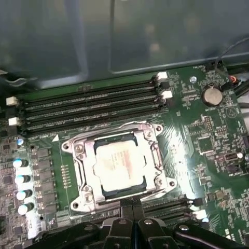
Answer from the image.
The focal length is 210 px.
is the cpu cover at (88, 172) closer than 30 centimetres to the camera yes
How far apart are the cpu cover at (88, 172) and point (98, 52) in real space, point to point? About 10.7 centimetres.
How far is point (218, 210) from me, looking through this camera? I'd estimate 20.1 centimetres.
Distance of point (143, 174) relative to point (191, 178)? ~5.0 centimetres
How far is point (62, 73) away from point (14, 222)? approx 14.5 centimetres
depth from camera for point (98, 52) 17.3 centimetres, roughly.
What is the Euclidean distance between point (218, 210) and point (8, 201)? Close to 19.9 centimetres.
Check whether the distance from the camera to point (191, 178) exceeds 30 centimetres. no
